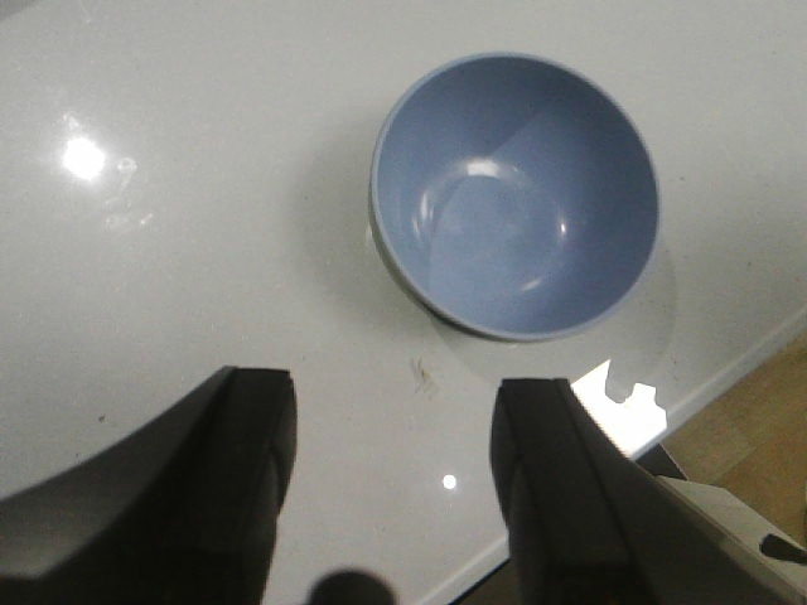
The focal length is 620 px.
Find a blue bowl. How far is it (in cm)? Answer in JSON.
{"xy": [513, 195], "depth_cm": 33.2}
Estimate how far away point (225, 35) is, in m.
0.35
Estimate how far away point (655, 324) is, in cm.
34.0
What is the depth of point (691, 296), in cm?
34.4
